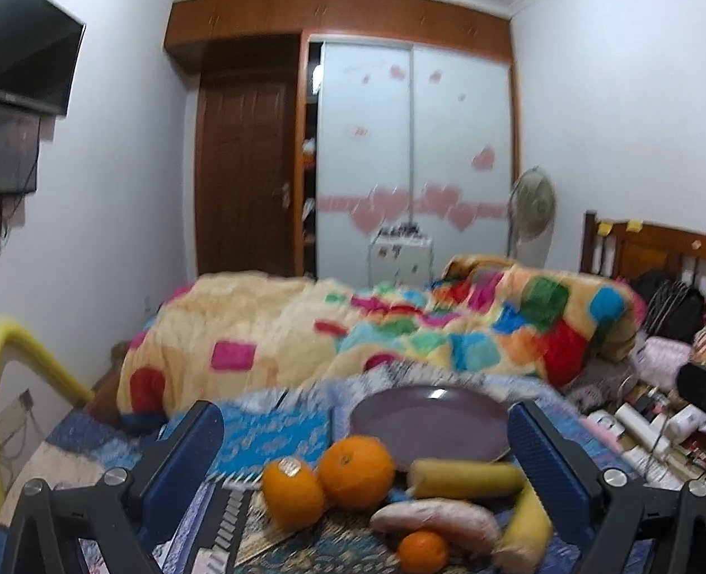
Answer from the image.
what depth is the point at (641, 363) at 2.5 feet.
Of the point at (294, 472) and the point at (215, 247), is the latter farther from the camera? Yes.
Let me check the distance from the point at (96, 152) to the point at (215, 247). 4.9 feet.
